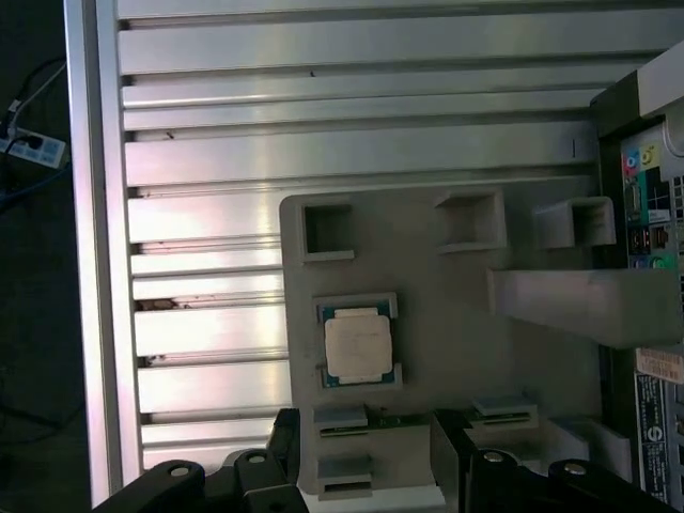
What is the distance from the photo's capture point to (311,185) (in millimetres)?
300

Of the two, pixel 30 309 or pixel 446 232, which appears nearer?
pixel 446 232

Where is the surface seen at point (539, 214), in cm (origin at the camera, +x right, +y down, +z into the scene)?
(13.5, -3.3, 28.6)

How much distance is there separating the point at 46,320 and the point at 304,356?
108.4cm

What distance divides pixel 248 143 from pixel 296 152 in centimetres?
3.4

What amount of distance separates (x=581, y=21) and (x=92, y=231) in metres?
0.38

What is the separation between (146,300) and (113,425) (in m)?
0.09

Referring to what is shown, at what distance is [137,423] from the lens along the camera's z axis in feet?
0.96

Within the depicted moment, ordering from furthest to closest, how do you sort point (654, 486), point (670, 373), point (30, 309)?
1. point (30, 309)
2. point (654, 486)
3. point (670, 373)

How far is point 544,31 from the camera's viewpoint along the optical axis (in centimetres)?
30.4

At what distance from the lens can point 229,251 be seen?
297mm

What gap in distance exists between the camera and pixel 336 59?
0.30 meters

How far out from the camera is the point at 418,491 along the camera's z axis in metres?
0.30

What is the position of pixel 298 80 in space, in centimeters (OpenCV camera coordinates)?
(-2.9, -12.9, 29.9)

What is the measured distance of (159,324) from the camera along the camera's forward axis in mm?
295

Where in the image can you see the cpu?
(357, 347)

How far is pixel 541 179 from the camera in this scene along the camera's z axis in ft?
0.98

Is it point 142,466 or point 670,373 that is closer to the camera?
point 670,373
